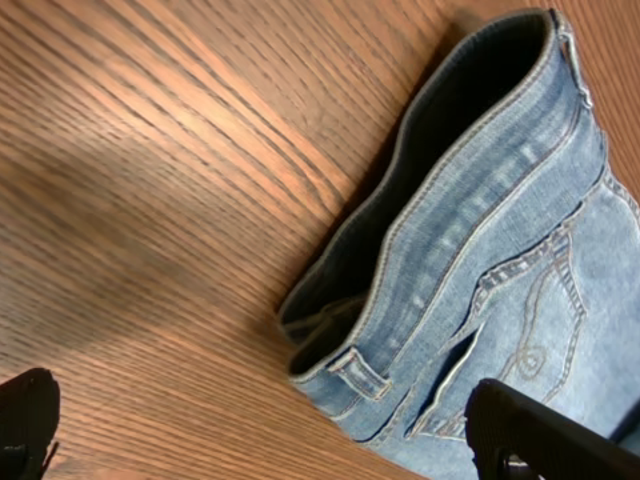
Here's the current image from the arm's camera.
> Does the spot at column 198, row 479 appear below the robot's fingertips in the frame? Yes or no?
Yes.
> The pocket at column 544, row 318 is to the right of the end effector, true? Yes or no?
yes
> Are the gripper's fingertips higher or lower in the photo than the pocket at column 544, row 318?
The gripper's fingertips are lower in the photo.
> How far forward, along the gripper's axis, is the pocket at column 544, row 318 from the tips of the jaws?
The pocket at column 544, row 318: 6.1in.
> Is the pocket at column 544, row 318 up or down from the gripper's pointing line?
Shift down.
